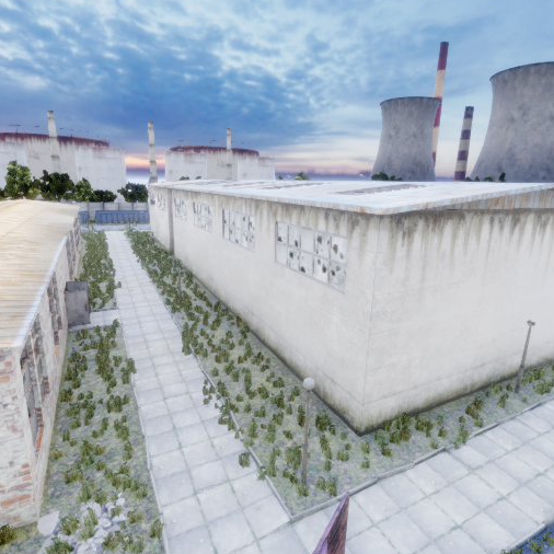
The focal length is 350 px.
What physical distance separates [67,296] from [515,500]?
22411 millimetres

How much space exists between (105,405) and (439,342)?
43.7 feet

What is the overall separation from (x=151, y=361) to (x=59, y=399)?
13.7 ft

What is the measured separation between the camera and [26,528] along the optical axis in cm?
917

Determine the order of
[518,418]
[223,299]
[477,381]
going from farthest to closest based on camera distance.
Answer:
[223,299] → [477,381] → [518,418]

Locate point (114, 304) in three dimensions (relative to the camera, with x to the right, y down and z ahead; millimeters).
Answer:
(-11432, 1941, 24736)

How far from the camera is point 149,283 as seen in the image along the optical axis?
1206 inches

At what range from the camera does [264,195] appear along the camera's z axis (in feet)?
56.2

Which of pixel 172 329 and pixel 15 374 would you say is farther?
pixel 172 329

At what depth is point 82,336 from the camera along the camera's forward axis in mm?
19611

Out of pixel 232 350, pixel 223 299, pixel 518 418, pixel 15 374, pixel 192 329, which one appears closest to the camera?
pixel 15 374

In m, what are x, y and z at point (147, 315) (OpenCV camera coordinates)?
(-8.58, 2.55, 23.29)

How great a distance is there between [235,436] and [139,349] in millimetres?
8737

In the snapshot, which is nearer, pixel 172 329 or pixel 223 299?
pixel 172 329

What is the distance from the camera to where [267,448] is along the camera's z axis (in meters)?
12.0

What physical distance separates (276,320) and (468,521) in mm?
10662

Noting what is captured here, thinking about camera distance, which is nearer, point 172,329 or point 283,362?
point 283,362

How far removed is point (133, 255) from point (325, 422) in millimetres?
34600

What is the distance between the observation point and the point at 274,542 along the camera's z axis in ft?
29.4

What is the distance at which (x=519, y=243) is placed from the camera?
14390mm

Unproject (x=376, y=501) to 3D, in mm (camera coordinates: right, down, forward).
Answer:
(2823, 6396, 10136)

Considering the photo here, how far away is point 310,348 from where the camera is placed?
1510 centimetres

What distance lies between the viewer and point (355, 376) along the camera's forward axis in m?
12.5
